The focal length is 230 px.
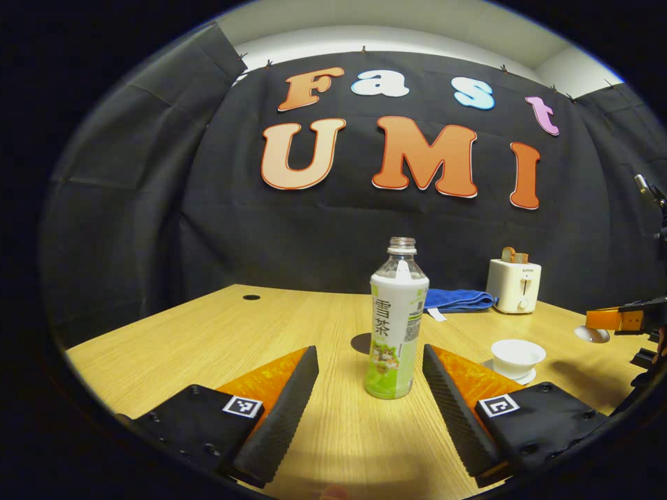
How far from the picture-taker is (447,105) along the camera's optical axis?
64.2cm

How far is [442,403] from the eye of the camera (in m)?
0.08

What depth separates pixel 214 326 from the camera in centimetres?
38.3

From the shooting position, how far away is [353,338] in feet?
1.27

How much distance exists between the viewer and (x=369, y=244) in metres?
0.73

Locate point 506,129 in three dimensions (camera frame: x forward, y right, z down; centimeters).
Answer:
(59.5, 70.2, -60.9)

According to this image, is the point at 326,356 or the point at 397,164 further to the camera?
the point at 397,164

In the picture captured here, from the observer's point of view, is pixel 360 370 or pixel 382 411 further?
pixel 360 370

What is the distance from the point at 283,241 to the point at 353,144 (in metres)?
0.45

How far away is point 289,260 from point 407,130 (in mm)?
682

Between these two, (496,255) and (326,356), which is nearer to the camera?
(326,356)

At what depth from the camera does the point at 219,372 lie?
0.23 m

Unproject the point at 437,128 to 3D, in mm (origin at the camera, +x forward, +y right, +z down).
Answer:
(660, 371, -538)

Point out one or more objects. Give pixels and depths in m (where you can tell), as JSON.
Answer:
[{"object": "cup", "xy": [517, 355], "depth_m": 0.185}, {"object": "table", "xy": [216, 333], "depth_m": 0.354}, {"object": "water bottle", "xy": [397, 326]}]

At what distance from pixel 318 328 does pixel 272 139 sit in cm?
77.7

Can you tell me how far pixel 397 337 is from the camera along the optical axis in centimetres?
19.3

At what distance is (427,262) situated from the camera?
714mm

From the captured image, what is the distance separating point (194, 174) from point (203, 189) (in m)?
0.10
